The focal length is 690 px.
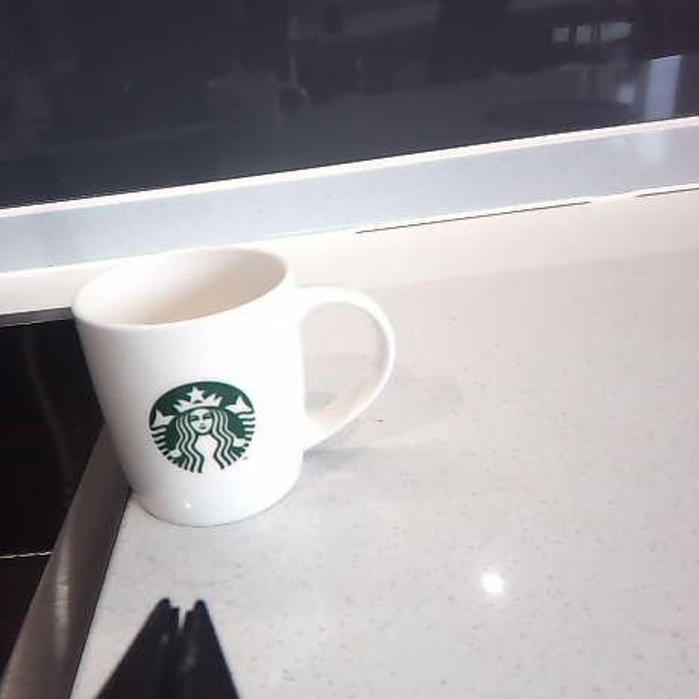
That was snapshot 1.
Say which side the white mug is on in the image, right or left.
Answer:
left
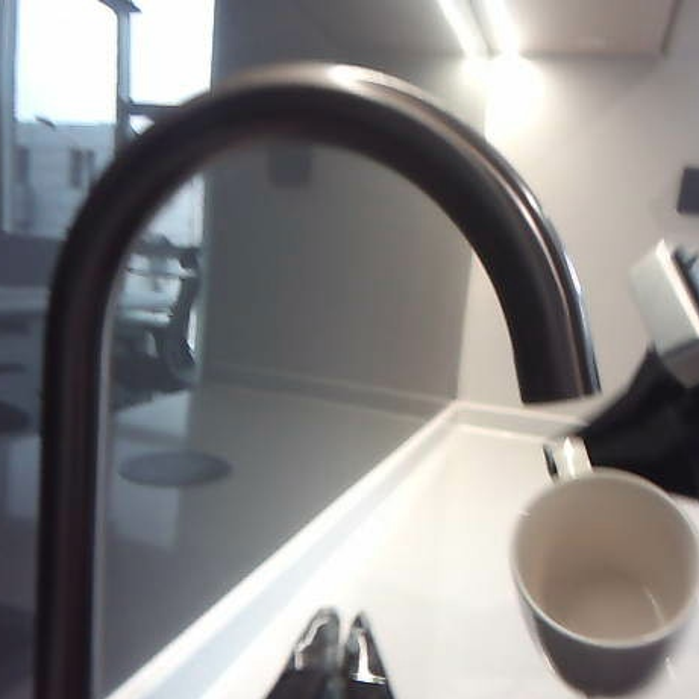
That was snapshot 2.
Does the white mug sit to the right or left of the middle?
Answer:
right
